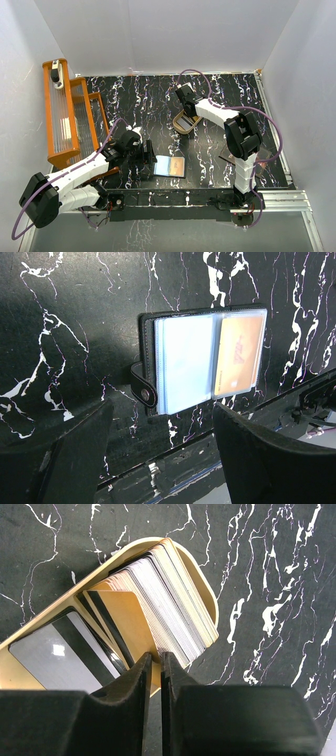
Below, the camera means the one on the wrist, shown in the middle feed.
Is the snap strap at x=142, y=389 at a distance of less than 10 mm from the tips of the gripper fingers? No.
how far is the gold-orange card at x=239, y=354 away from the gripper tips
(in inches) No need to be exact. The gap is 5 in.
